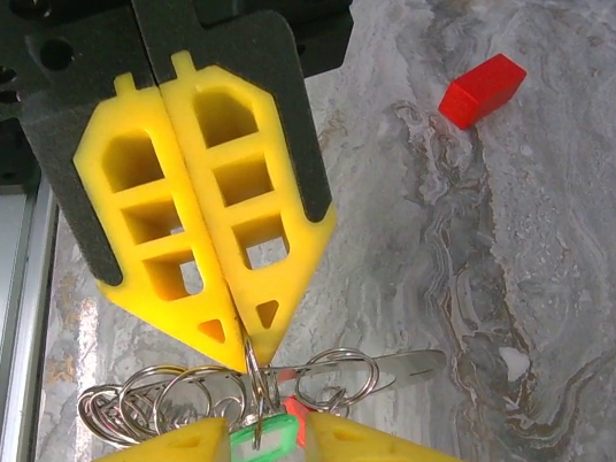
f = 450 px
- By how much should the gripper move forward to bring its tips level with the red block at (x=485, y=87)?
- 30.2cm
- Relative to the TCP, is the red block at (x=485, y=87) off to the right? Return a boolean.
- True
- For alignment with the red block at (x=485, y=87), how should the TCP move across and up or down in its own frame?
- 17.2cm to the right; 5.0cm up
